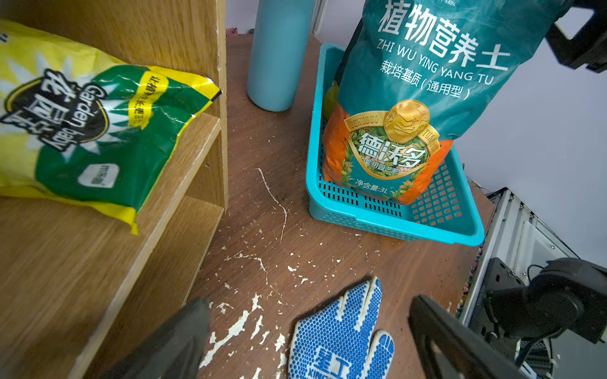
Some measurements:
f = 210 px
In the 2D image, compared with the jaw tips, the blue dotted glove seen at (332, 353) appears lower.
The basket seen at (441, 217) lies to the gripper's right.
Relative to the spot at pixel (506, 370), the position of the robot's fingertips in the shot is higher.
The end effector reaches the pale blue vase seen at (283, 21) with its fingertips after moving 3.3 centimetres left, 14.9 centimetres up and 32.1 centimetres forward.
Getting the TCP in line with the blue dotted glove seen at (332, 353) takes 3.2 centimetres right and 19.5 centimetres down.
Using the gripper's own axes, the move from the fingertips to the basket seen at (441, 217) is 22.1 centimetres right, 11.2 centimetres down and 22.6 centimetres forward.
